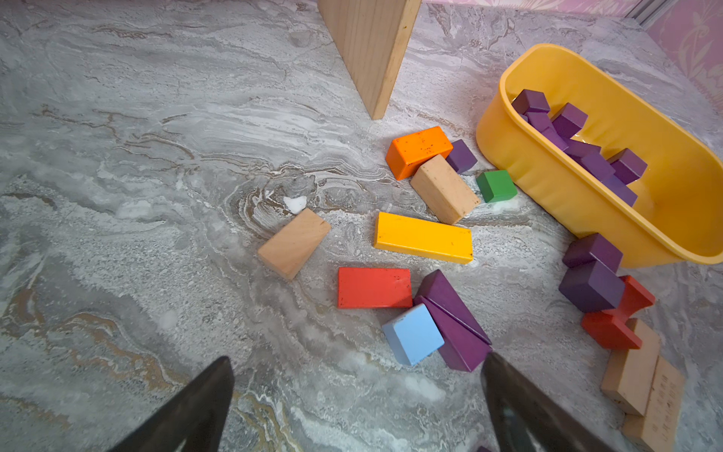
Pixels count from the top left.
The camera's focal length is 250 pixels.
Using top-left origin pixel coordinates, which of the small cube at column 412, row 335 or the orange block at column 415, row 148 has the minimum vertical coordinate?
the orange block
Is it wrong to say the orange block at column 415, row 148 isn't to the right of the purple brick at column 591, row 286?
no
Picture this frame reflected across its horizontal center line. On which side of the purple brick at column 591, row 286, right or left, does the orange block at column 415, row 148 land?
left
